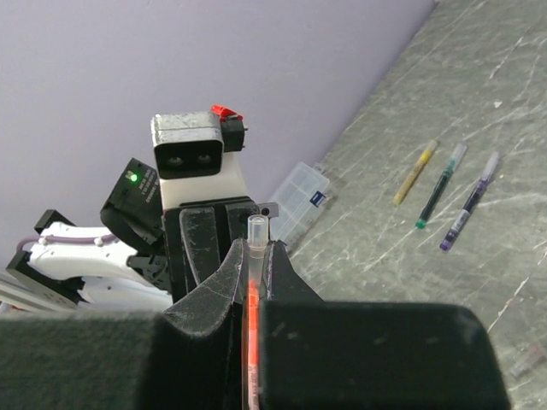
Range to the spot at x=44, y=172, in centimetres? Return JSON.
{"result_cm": 65.9}
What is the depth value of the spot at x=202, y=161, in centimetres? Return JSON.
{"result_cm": 23.7}
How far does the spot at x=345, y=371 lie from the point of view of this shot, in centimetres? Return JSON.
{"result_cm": 3.1}
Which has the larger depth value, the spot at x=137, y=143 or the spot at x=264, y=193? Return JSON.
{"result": "spot at x=264, y=193"}
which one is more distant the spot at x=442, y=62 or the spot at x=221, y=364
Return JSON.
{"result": "spot at x=442, y=62"}
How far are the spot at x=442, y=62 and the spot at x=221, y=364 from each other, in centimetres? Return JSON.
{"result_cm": 77.5}
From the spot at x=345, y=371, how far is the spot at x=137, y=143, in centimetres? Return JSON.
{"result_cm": 73.2}
